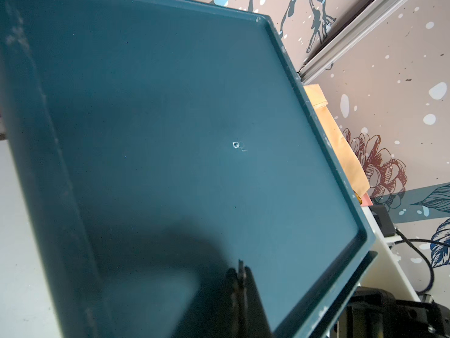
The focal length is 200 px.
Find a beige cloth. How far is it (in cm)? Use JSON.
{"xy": [346, 156], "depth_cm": 56.4}
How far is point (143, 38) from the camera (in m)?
0.114
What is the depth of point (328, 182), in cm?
16.2
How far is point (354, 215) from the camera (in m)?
0.164
